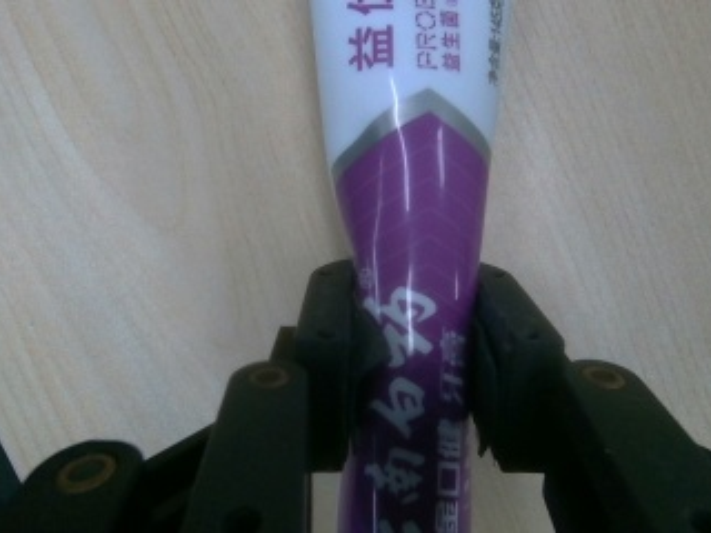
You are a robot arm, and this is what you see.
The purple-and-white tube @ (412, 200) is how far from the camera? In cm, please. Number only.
7.9
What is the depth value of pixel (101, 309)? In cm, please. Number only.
11.9
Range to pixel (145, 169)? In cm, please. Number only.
11.5
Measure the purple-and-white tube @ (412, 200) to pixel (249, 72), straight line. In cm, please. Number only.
5.8
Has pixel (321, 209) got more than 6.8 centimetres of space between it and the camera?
Yep.
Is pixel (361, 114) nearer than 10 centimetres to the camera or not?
Yep.
